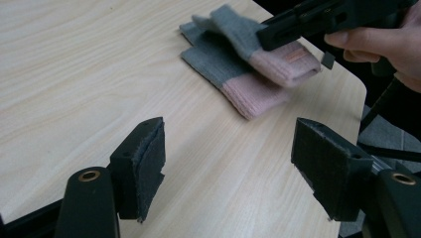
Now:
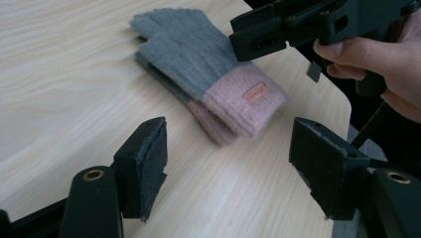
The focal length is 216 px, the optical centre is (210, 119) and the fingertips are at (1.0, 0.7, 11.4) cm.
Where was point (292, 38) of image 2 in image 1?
[305, 30]
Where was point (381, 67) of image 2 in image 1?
[380, 49]
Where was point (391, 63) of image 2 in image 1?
[388, 45]
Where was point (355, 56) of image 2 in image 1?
[358, 42]
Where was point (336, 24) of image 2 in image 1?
[336, 18]
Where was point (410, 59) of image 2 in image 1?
[404, 41]
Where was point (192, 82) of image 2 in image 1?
[216, 77]
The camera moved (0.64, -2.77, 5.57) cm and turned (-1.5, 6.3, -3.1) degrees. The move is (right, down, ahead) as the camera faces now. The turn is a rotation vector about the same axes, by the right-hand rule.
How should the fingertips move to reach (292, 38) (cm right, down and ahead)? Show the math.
In image 1: (305, 30)
Lens distortion: small
Corrected for the turn = (305, 30) rotated by (1.5, -6.3, 3.1) degrees = (283, 32)
Disparity in x = 283 − 292 = -9 px, too small to triangulate
Estimated depth ≈ 15.6 cm
Right of the camera = (x − centre x) × depth ÷ focal length = (292 − 210) × 15.6 ÷ 216 = 5.9 cm
Down from the camera = (y − centre y) × depth ÷ focal length = (38 − 119) × 15.6 ÷ 216 = -5.8 cm
Offset = (right, down, depth) − fingertips = (5.9, -5.8, 15.6) − (1.0, 0.7, 11.4) = (4.9, -6.5, 4.2) cm
Is that point where the fingertips would close? no
